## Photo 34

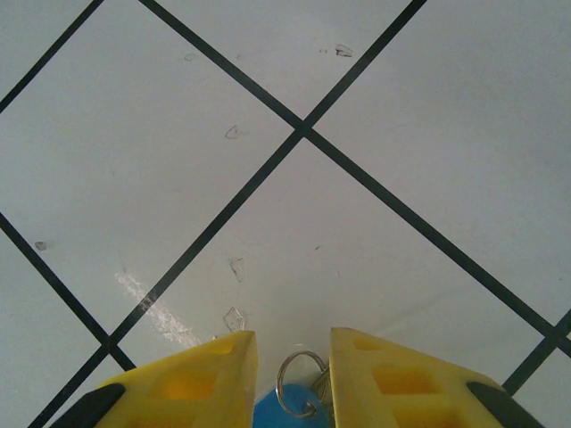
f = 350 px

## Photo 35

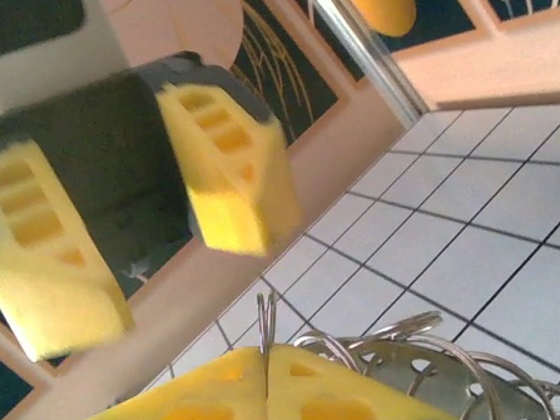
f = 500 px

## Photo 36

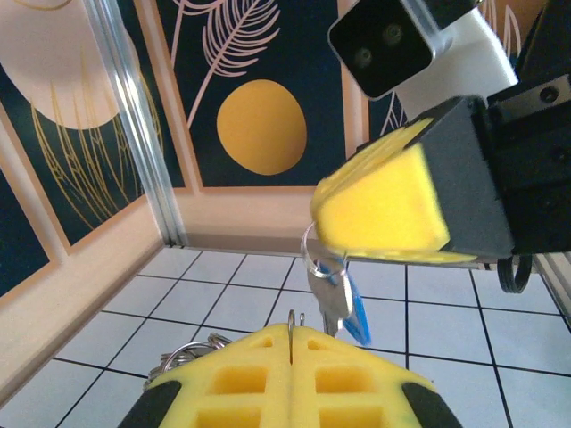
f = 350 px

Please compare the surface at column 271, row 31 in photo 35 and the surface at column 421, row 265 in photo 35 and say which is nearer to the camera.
surface at column 421, row 265 in photo 35

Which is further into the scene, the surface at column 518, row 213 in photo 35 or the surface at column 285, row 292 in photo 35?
surface at column 285, row 292 in photo 35

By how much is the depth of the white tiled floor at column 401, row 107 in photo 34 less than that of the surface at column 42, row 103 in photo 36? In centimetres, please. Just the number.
41.6

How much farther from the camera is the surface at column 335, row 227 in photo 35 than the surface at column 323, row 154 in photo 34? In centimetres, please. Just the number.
64.6

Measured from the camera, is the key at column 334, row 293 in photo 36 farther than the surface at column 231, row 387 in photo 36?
Yes.

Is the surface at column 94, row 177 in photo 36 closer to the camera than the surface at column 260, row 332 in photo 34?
No.

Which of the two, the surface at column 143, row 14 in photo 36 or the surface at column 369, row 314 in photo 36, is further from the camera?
surface at column 143, row 14 in photo 36

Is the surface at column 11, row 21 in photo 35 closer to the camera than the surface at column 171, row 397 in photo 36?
No.

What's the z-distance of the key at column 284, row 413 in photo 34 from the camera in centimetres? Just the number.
10.4

